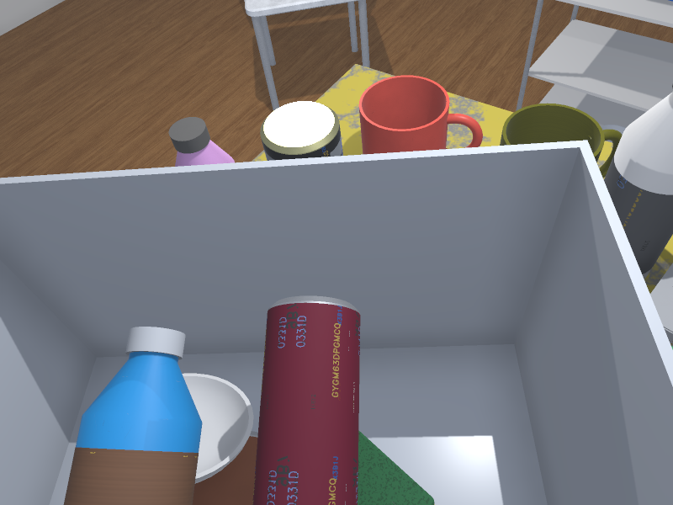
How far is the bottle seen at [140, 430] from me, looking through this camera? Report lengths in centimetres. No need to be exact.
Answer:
Roughly 25 cm from the viewpoint.
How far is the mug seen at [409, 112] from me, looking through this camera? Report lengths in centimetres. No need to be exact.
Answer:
Roughly 60 cm from the viewpoint.
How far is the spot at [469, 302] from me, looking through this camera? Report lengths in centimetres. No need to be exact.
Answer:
Roughly 40 cm from the viewpoint.
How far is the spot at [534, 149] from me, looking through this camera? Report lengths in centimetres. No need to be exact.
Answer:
Roughly 28 cm from the viewpoint.
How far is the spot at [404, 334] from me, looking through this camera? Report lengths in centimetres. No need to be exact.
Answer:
Roughly 44 cm from the viewpoint.
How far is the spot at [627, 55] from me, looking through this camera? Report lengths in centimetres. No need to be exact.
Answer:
Roughly 150 cm from the viewpoint.
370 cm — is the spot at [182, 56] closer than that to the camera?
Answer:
Yes
